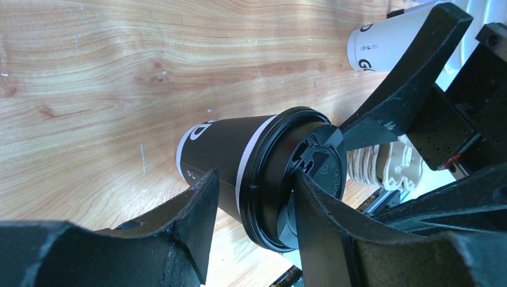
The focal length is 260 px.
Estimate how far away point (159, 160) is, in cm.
21.0
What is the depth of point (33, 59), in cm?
14.9
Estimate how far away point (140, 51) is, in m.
0.190
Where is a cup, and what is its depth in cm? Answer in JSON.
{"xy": [256, 147], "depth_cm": 13.6}
